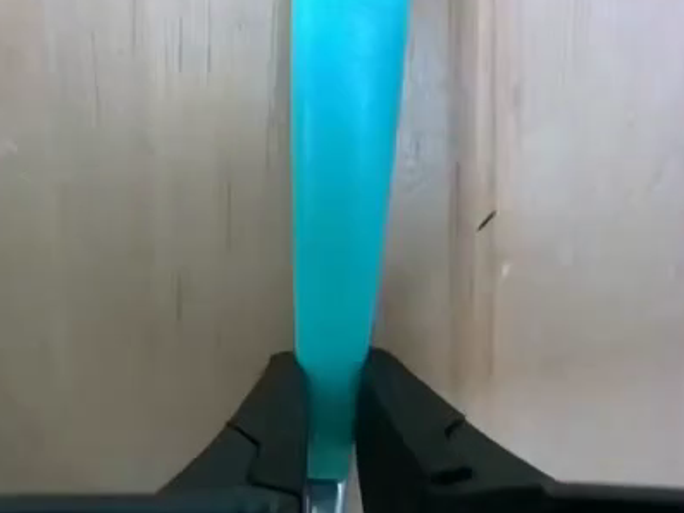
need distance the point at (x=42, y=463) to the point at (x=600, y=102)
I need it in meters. about 0.124 m
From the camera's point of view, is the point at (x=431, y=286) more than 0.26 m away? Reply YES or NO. NO
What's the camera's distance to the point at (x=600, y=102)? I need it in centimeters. about 10.7 cm
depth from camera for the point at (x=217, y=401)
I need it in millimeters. about 103 mm
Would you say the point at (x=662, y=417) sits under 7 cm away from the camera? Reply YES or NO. NO
